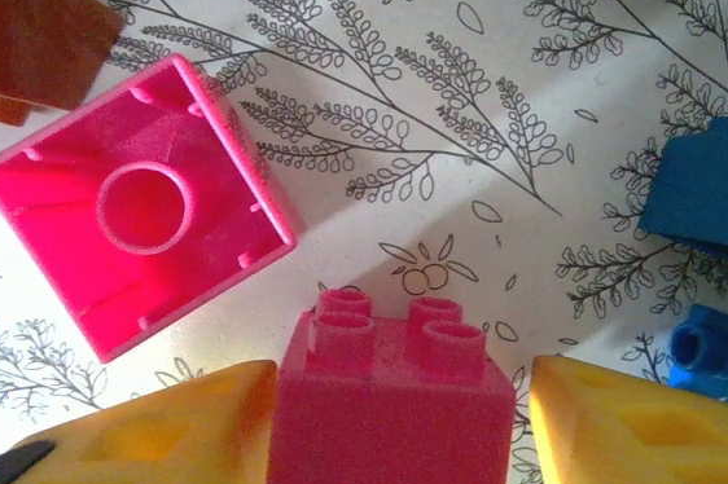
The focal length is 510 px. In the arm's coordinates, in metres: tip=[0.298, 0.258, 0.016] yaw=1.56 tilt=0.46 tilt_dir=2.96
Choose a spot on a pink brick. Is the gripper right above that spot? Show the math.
Pink brick: at (394, 412)
Spot straight below the gripper: (406, 383)
Error right in the image ≈ -0.004 m
Error up in the image ≈ 0.006 m (measured parallel to the ground, though from here the point appears below the landing spot)
Image right, in the arm's axes = (cos(yaw), sin(yaw)) = (cos(1.56), sin(1.56)) = (0.011, 1.000)
Image up, in the arm's axes = (-sin(yaw), cos(yaw)) = (-1.000, 0.011)
Move = error right * image right + error up * image up = -0.004 * (0.011, 1.000) + 0.006 * (-1.000, 0.011) = (-0.006, -0.004) m
New position = tip + move = (0.298, 0.258) + (-0.006, -0.004) = (0.292, 0.254) m
Distance to move = sqrt((-0.006)^2 + (-0.004)^2) = 0.007 m
Lined up (within 0.02 m)? 0.007 < 0.02, so yes
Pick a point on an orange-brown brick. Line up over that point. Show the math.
Orange-brown brick: at (49, 35)
Spot straight below the gripper: (406, 383)
Error right in the image ≈ -0.053 m
Error up in the image ≈ 0.058 m
Image right, in the arm's axes = (cos(yaw), sin(yaw)) = (cos(1.56), sin(1.56)) = (0.011, 1.000)
Image up, in the arm's axes = (-sin(yaw), cos(yaw)) = (-1.000, 0.011)
Move = error right * image right + error up * image up = -0.053 * (0.011, 1.000) + 0.058 * (-1.000, 0.011) = (-0.059, -0.052) m
New position = tip + move = (0.298, 0.258) + (-0.059, -0.052) = (0.239, 0.206) m
Distance to move = sqrt((-0.059)^2 + (-0.052)^2) = 0.079 m
Lined up before the move (within 0.02 m)? 0.079 >= 0.02, so no
